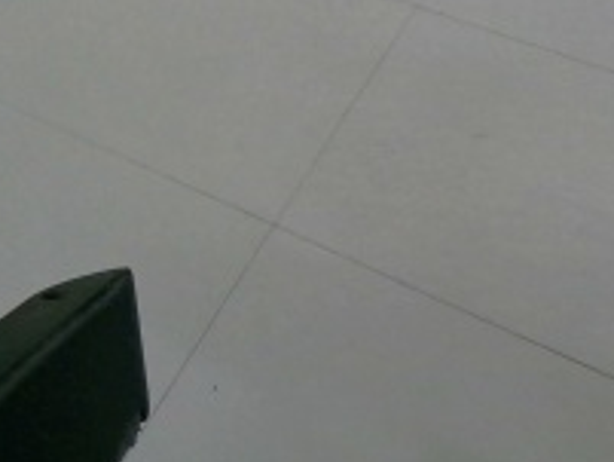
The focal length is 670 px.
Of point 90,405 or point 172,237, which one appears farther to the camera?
point 172,237

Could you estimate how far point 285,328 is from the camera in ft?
0.603

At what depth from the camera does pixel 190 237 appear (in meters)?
0.202

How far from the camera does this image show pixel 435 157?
0.654ft

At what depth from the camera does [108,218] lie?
0.211 m

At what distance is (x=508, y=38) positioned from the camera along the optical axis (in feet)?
0.704

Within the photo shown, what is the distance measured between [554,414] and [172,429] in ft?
0.323

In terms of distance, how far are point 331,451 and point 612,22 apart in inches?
6.40

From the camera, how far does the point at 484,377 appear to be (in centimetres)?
16.7

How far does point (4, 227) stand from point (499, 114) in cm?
15.5

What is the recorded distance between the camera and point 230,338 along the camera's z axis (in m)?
0.186

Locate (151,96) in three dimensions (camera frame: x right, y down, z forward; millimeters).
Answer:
(-50, -44, 230)

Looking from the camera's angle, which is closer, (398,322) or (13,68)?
(398,322)

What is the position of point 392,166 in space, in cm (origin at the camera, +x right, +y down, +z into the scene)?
(2.6, -1.9, 20.1)

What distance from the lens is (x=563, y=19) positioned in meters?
0.214

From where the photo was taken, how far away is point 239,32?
23.6 cm

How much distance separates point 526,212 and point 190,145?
106 mm

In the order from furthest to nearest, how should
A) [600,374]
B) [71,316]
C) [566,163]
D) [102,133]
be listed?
1. [102,133]
2. [566,163]
3. [600,374]
4. [71,316]

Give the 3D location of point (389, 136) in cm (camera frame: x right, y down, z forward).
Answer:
(2.6, -2.9, 20.6)

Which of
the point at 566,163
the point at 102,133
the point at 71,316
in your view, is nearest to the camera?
the point at 71,316

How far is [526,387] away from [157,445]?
0.096m

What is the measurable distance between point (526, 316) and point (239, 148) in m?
0.102

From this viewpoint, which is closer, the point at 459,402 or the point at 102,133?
the point at 459,402
